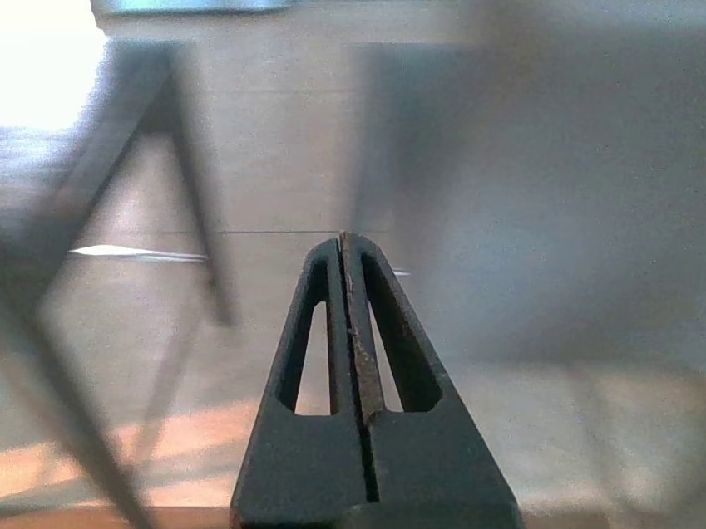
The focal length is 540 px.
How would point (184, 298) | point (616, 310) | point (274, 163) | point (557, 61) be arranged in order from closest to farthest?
point (557, 61), point (616, 310), point (184, 298), point (274, 163)

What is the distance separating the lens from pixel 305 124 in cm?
148.3

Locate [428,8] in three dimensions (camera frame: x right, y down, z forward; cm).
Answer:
(27.1, -93.2, 199.5)

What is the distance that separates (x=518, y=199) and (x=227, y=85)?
4.957 feet

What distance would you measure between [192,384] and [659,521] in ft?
2.53

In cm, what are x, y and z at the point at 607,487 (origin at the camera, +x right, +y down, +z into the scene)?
(39.3, 34.7, 86.5)

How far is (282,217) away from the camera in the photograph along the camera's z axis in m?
1.23

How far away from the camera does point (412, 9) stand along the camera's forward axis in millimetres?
1992

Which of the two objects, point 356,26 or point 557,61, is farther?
point 356,26

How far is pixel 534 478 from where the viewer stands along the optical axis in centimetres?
86.7

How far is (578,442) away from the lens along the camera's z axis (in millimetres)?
914

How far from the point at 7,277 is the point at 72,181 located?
0.12m

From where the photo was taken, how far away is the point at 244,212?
1.23 meters

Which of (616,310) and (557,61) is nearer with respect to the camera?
(557,61)

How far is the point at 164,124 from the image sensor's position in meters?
0.56

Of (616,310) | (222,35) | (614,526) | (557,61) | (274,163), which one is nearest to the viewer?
(557,61)

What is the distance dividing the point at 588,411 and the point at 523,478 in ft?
0.59

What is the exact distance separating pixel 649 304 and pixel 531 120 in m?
0.15

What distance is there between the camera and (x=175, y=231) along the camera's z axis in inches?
46.85

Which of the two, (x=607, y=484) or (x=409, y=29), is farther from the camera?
(x=409, y=29)

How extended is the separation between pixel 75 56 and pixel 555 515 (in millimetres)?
902

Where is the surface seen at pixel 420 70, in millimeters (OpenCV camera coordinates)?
(71, -207, 583)

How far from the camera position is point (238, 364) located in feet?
3.16
